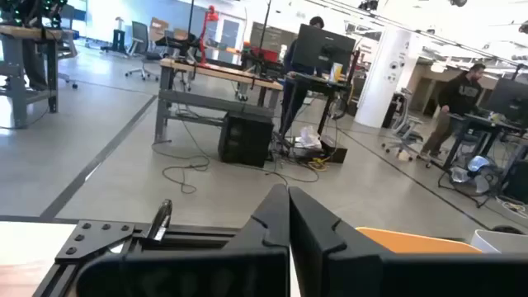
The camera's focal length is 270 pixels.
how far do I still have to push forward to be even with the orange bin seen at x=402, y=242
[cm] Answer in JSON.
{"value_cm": 18.3}

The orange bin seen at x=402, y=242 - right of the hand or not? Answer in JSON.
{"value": true}

